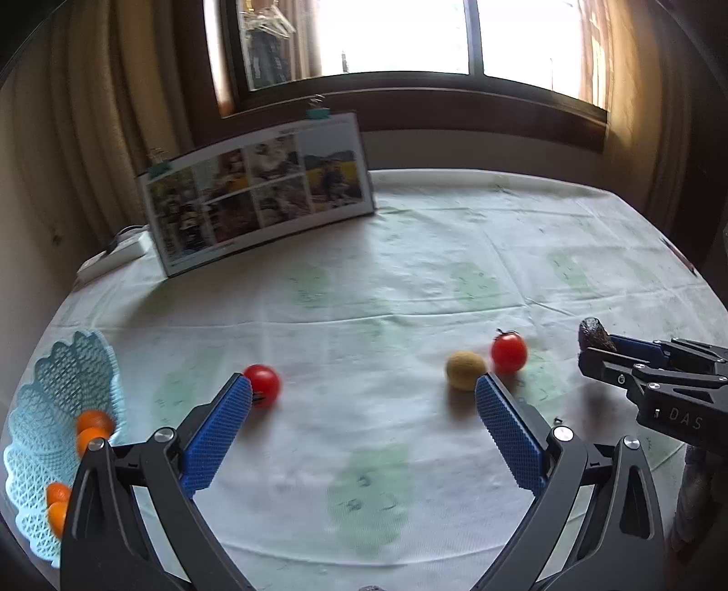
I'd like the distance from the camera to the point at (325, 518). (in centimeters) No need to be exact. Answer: 11 centimeters
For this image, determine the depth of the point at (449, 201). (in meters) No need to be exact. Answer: 0.37 meters
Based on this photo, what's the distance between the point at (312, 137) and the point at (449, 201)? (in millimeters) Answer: 207 millimeters
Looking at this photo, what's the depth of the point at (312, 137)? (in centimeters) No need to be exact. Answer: 30 centimeters
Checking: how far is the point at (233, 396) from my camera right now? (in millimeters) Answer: 94 millimeters
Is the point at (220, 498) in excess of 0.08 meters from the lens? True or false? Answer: true
